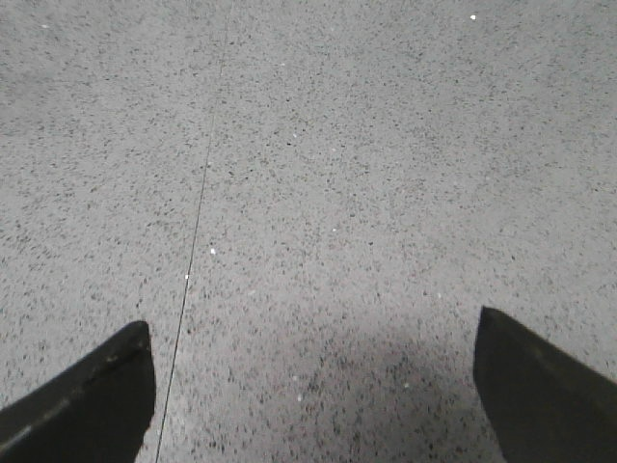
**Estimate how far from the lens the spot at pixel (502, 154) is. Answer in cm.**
The camera is 36.2 centimeters from the spot at pixel (502, 154).

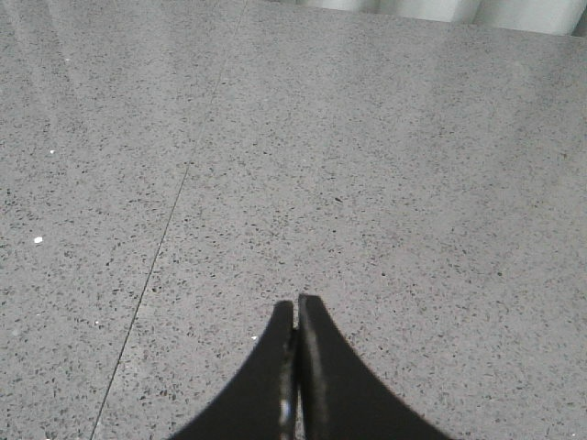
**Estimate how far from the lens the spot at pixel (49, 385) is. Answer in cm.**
The camera is 24.2 centimeters from the spot at pixel (49, 385).

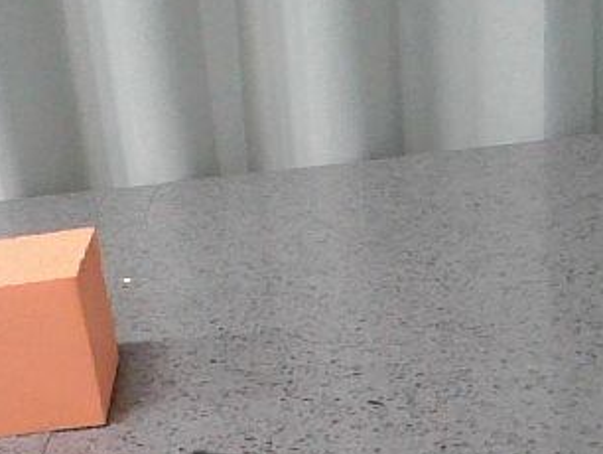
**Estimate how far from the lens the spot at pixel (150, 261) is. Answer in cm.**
The camera is 54.0 centimeters from the spot at pixel (150, 261).

